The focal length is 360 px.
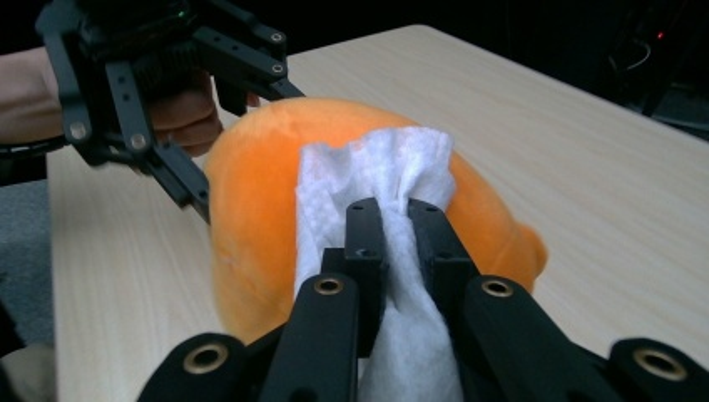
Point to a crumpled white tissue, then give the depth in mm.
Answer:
(377, 171), 120 mm

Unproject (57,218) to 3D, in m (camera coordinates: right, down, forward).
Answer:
(-0.263, 0.016, 0.320)

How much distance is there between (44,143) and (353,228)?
0.262 m

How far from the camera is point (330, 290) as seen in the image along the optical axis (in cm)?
6.8

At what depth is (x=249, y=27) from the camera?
7.50 inches

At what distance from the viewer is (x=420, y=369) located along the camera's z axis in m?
0.067

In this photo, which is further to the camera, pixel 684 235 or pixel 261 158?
pixel 684 235

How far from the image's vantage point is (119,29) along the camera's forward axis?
162 millimetres

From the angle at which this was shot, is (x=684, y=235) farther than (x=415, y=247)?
Yes

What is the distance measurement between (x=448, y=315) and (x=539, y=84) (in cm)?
50.8

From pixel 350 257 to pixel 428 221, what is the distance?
0.085 ft

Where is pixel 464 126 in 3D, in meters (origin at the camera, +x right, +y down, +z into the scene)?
(0.126, -0.085, 0.418)

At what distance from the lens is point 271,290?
0.331 feet

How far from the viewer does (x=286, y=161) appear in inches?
4.99

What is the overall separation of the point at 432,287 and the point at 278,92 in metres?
0.147

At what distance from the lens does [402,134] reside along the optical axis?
137 millimetres

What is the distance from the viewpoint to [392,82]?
19.68 inches

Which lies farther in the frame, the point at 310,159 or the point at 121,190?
the point at 121,190
